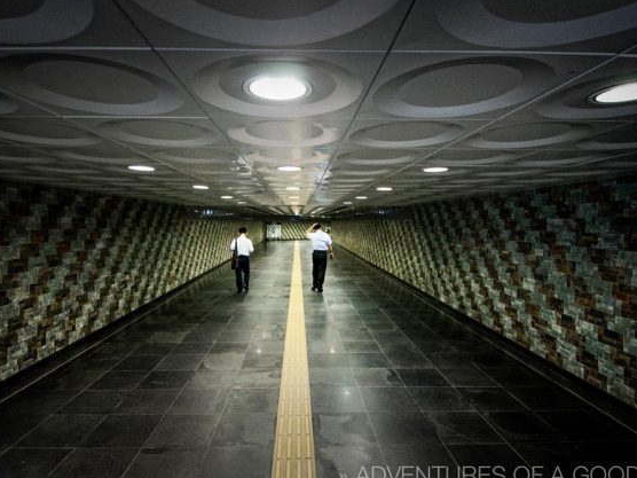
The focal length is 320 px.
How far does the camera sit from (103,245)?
5.58 m

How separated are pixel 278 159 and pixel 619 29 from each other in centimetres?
241

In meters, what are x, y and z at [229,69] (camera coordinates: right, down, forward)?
(-0.36, -0.69, 1.23)

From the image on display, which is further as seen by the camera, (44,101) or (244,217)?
(244,217)

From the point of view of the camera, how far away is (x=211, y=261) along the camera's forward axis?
39.7 feet

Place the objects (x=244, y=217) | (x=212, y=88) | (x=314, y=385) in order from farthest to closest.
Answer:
(x=244, y=217), (x=314, y=385), (x=212, y=88)

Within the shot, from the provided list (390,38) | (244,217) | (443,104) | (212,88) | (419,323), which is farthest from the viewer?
(244,217)

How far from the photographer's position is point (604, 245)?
3.91m

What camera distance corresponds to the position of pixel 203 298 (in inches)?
311

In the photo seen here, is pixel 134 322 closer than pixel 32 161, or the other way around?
pixel 32 161

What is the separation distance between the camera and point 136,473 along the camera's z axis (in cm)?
245

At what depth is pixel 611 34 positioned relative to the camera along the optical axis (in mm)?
1054

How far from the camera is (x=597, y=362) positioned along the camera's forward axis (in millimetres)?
3994

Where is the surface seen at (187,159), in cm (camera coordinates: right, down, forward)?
(-125, -76, 290)

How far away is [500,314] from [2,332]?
704cm

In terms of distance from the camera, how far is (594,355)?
404 cm

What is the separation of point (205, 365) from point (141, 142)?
3.13 meters

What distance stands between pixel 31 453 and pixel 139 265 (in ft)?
15.2

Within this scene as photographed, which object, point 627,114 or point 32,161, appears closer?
point 627,114

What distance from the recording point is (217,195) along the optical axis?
6390mm

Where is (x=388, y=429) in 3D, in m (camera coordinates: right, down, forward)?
(0.63, 1.74, 3.10)

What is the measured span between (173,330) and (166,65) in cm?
538

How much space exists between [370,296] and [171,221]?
5.64 meters
